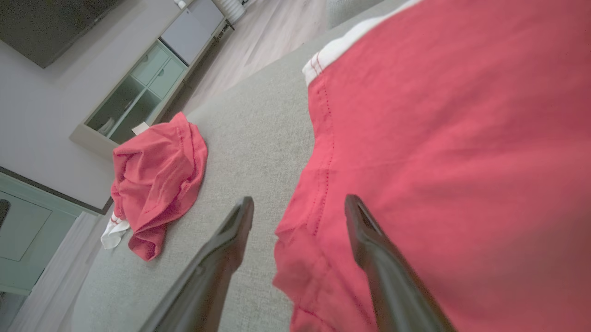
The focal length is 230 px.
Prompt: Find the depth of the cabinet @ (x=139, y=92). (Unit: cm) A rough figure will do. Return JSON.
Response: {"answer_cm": 183}

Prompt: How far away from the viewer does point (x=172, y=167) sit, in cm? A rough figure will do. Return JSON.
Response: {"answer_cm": 23}

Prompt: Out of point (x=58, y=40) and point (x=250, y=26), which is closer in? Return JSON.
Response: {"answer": "point (x=58, y=40)"}

